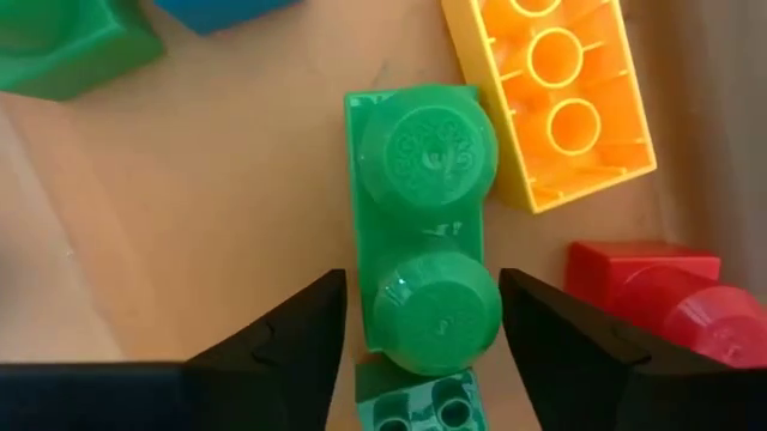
How far do the fingertips need to slide left or right to match up with the red brick at <653, 293>? -> Close to 2.1 inches to the right.
Tell me whether the yellow brick at <551, 102> is left or right of the end effector. -> Right, no doubt.
Is moving up or moving down in the wrist cam view what aims the gripper at the yellow brick at <551, 102>? -> Direction: up.
